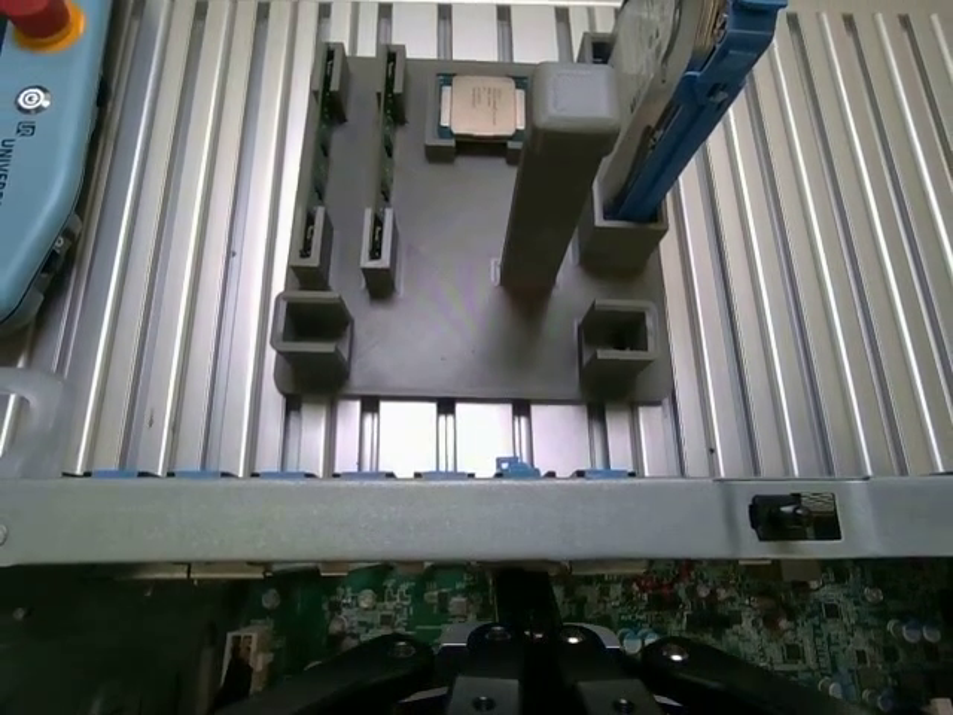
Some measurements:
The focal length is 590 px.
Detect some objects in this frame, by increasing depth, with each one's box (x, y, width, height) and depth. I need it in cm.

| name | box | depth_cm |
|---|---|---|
| green circuit board | [243, 560, 710, 151] | 25.9 |
| silver CPU chip | [441, 74, 85, 65] | 34.3 |

